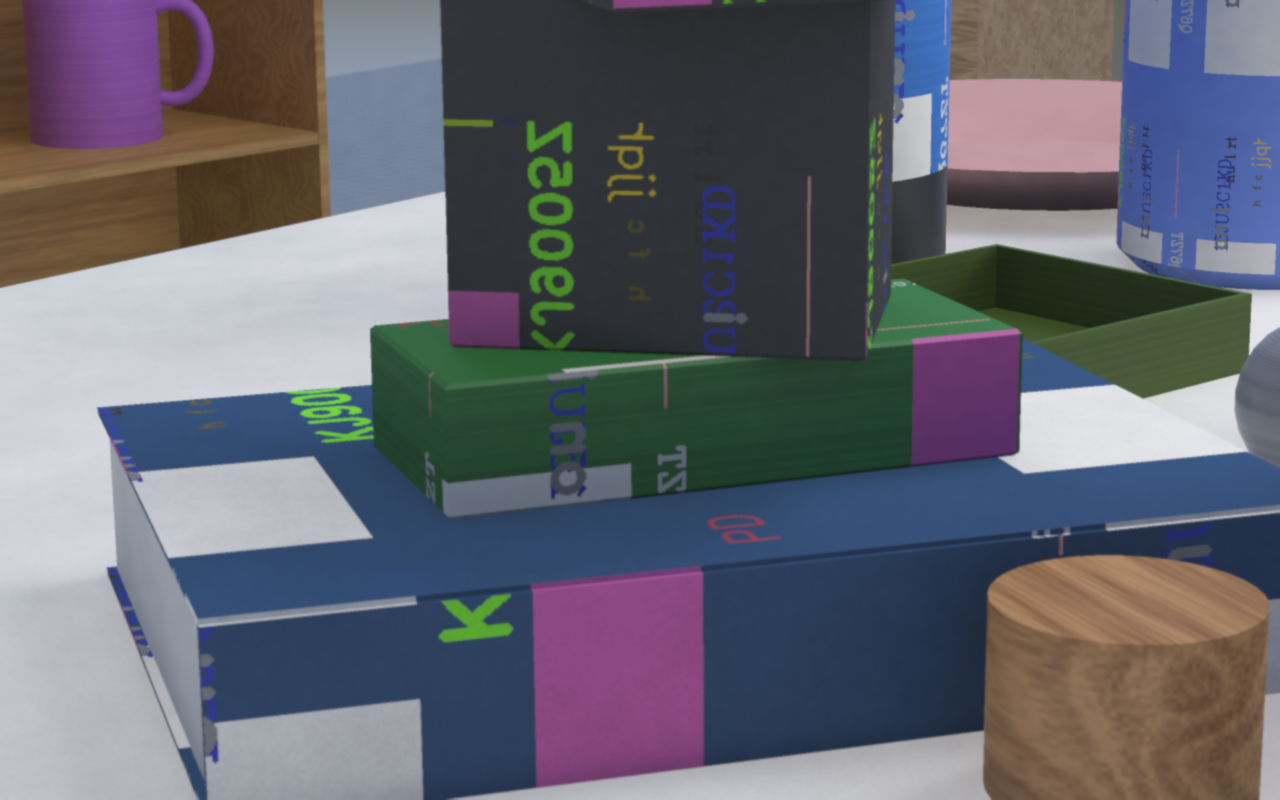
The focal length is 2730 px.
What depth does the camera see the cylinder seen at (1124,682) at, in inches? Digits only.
16.4
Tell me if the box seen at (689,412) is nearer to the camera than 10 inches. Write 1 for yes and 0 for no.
0
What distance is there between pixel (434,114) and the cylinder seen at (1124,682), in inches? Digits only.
219.0
